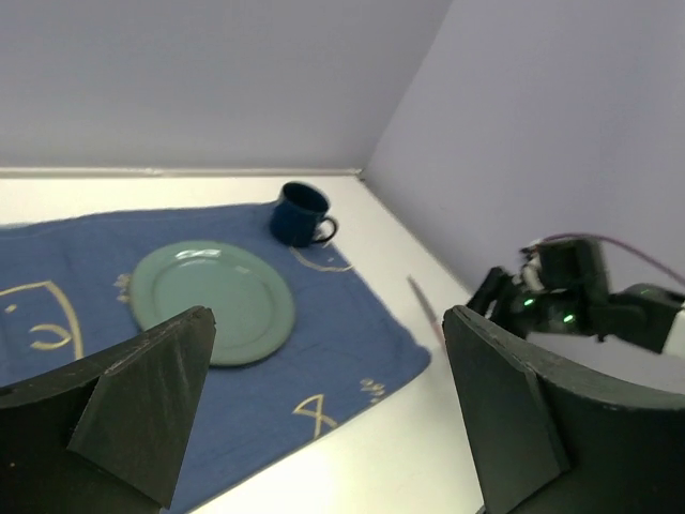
Is there a plate in this image? Yes.
